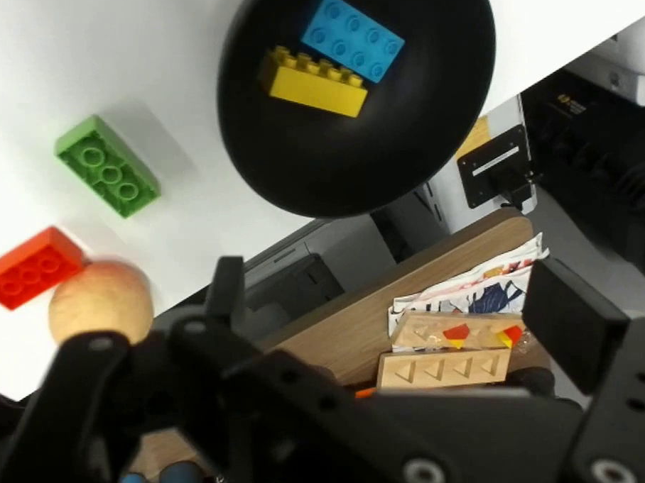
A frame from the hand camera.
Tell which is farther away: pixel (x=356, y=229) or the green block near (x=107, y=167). Pixel (x=356, y=229)
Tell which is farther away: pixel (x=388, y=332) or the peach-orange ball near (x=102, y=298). Pixel (x=388, y=332)
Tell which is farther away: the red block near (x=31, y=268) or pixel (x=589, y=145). Pixel (x=589, y=145)
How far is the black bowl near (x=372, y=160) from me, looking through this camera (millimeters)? 375 millimeters
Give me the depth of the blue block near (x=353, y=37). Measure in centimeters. 32.9 centimeters
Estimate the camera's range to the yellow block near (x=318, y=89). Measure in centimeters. 33.1 centimeters
